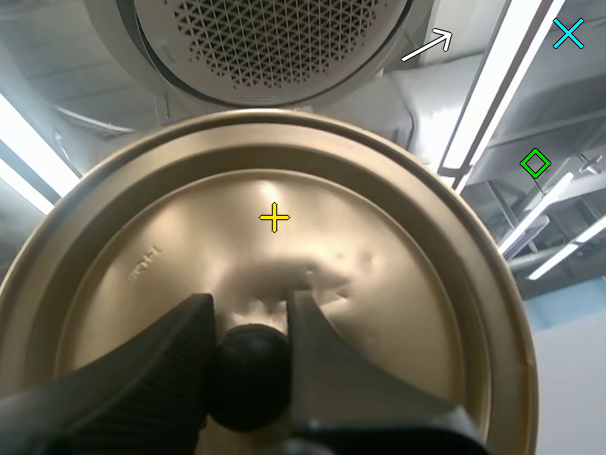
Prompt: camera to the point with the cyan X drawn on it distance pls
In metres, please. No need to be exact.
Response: 2.1 m.

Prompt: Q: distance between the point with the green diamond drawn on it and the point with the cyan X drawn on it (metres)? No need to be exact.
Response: 1.0 m.

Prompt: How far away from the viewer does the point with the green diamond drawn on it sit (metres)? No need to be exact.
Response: 2.9 m.

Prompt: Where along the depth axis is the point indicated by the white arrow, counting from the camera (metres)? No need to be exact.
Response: 2.0 m.

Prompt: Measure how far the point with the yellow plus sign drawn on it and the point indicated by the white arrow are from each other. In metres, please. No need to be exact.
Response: 2.3 m.

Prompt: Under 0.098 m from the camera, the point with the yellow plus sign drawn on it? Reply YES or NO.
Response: NO.

